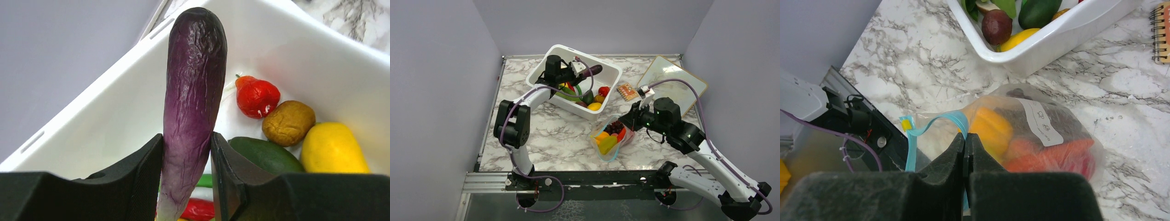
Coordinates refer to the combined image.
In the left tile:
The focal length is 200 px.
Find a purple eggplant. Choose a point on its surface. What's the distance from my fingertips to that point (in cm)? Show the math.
Where the fingertips would meet: at (186, 138), depth ≈ 14.9 cm
Purple eggplant: at (195, 83), depth ≈ 12.5 cm
Ahead = object depth − fingertip depth = 12.5 − 14.9 = -2.4 cm
Right of the fingertips ≈ 0.7 cm
Down from the fingertips ≈ -3.7 cm
Straight-line distance = √(ahead² + right² + down²) = √((-2.4)² + 0.7² + (-3.7)²) = 4.5 cm
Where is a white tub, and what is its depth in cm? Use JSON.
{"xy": [105, 115], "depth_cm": 25.9}
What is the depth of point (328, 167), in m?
0.21
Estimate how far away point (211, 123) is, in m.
0.14
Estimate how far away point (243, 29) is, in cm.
25.6
